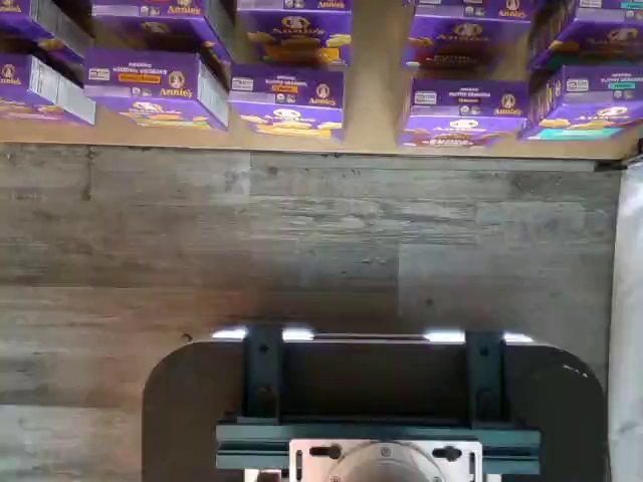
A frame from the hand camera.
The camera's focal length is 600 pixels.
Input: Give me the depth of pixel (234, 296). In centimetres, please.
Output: 100.8 centimetres
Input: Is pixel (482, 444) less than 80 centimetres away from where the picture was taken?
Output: yep
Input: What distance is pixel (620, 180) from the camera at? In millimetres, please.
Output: 983 millimetres
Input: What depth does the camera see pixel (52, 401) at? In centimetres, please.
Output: 101.7 centimetres
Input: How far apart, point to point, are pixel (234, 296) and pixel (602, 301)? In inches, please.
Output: 23.6 inches
